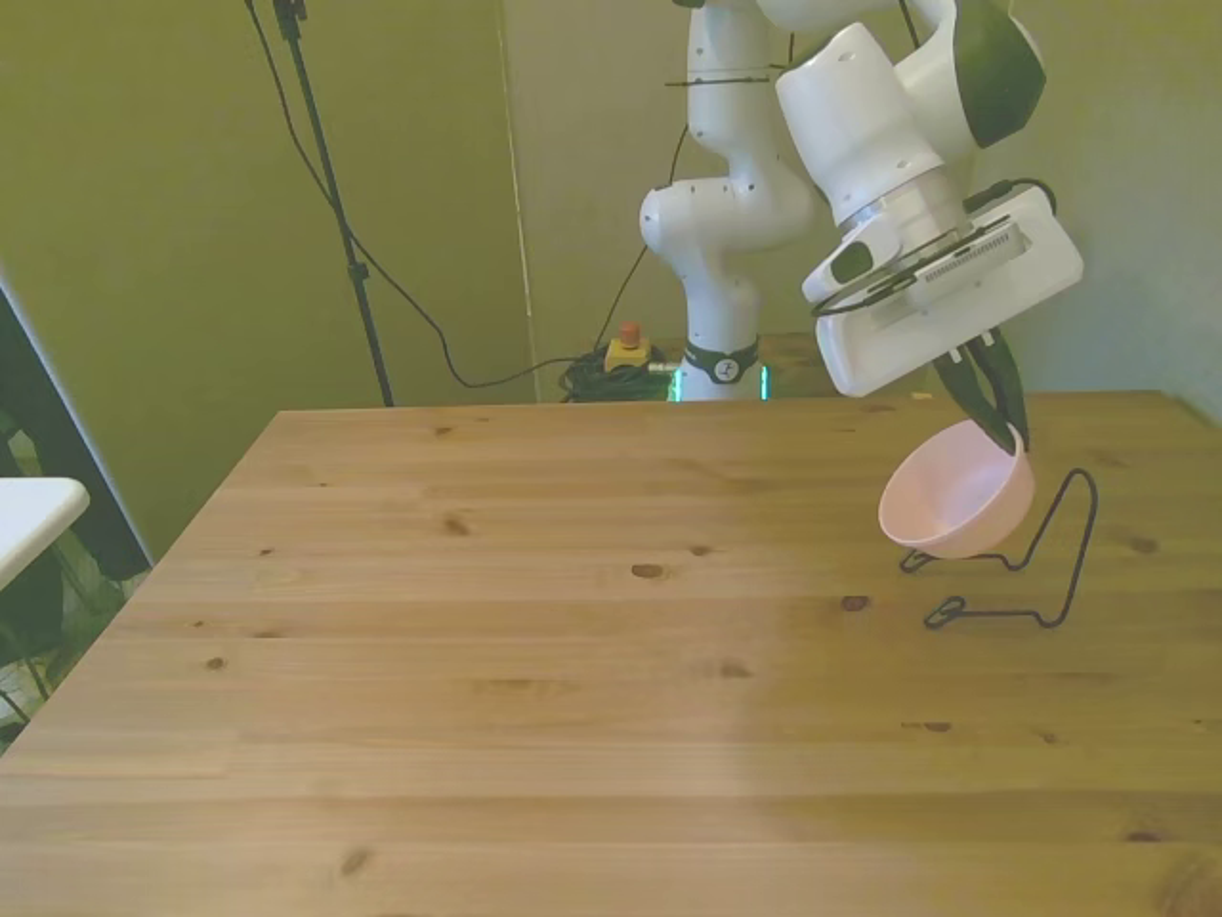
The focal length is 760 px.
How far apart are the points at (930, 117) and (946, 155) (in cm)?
3.6
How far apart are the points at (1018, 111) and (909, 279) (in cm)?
15.5
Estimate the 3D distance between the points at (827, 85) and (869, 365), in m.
0.20
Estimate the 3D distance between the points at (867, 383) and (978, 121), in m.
0.22
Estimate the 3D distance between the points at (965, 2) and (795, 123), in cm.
17.3
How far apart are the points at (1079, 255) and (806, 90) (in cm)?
23.6
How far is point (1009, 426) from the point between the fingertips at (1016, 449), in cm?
2.4
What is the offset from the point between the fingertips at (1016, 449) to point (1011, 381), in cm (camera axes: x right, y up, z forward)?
-1.2, 5.2, -1.5
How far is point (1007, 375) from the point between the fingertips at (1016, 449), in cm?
6.0
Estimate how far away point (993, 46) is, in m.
0.55
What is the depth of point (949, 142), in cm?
59.6
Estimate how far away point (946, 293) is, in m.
0.57
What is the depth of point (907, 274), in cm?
56.3
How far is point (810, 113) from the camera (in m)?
0.55
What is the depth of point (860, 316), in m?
0.57
